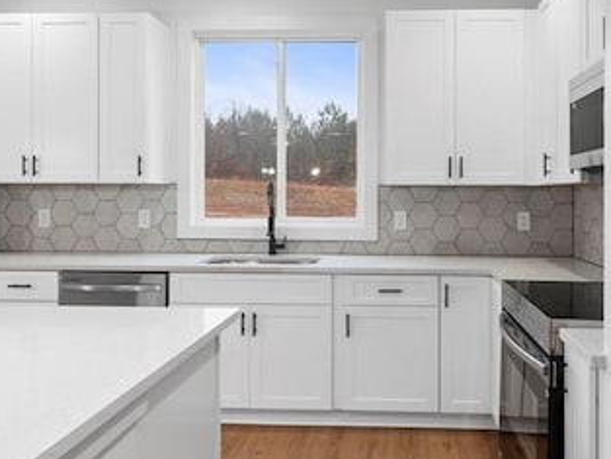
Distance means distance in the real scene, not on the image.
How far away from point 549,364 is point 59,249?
12.1 feet

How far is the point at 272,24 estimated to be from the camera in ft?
15.7

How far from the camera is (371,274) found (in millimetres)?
4048

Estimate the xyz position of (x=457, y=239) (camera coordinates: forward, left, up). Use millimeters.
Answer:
(4610, -933, -60)

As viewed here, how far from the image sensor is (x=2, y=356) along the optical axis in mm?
1680

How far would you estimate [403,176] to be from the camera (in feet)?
14.3

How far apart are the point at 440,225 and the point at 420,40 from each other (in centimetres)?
110

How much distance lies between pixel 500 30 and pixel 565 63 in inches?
32.6

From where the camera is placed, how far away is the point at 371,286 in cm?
406

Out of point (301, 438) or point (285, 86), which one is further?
point (285, 86)

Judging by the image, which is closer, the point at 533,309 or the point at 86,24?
the point at 533,309

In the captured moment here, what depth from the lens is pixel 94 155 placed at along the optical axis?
4.62 metres

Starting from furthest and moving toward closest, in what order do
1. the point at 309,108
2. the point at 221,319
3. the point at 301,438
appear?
the point at 309,108, the point at 301,438, the point at 221,319

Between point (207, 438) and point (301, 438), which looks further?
point (301, 438)

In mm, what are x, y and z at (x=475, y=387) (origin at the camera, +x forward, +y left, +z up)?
(3969, -906, -843)

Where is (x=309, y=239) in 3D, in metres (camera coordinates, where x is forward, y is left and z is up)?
(4.78, -0.03, -0.06)

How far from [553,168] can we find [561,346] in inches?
76.4

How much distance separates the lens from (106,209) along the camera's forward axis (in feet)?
16.3

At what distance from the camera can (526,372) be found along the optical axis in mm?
2462

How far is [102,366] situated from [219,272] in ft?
8.57

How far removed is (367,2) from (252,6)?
2.33 feet

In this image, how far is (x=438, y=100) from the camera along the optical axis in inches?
170

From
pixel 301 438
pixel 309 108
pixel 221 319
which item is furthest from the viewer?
pixel 309 108
